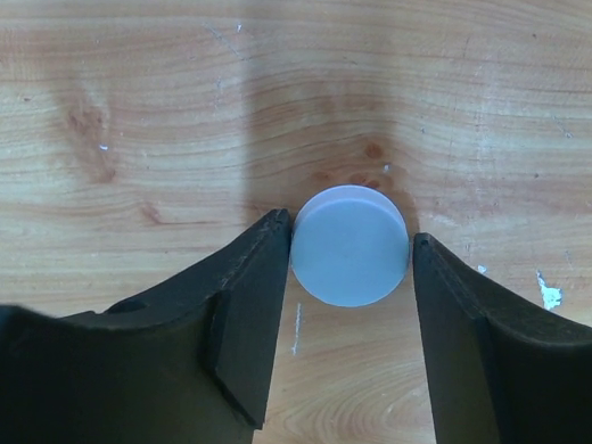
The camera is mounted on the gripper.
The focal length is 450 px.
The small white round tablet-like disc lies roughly 0.011 m from the fingertips.
